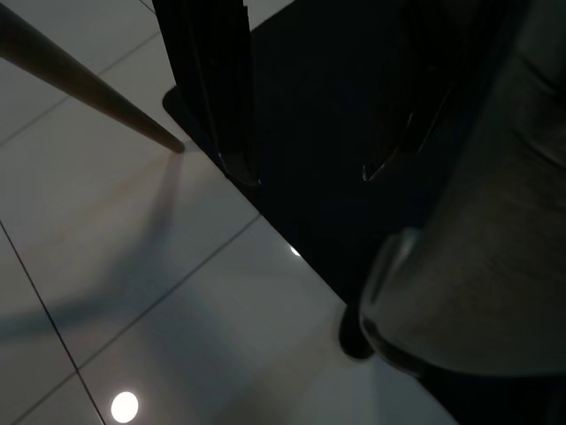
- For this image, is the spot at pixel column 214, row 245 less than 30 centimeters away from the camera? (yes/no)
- no
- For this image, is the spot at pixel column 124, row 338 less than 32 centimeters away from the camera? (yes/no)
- no
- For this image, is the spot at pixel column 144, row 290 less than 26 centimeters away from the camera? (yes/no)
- no
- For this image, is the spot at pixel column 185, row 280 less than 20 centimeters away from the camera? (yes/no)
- no
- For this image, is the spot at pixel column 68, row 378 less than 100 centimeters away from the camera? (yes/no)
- yes
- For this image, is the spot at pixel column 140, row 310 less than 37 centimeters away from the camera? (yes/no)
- no
